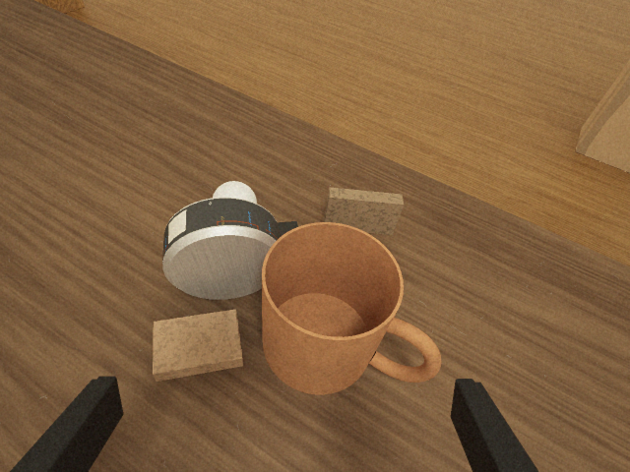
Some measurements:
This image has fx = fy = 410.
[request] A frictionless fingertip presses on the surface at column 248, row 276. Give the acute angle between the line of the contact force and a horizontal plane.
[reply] Around 0°.
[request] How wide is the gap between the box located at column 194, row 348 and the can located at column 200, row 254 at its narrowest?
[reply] Around 1.5 cm.
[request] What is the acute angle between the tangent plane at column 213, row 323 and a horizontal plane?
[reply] Around 0°.
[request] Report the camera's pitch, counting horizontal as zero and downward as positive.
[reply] Around 49°.
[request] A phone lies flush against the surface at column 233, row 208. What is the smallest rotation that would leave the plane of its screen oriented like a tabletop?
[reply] Around 12°.
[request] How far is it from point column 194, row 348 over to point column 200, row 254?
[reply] Around 6.6 cm.
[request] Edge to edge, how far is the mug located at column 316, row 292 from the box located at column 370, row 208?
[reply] Around 7.1 cm.
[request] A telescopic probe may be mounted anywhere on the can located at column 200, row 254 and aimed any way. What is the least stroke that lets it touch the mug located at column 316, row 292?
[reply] Around 0.7 cm.
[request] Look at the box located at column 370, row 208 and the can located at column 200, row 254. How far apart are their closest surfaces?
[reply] Around 6.1 cm.
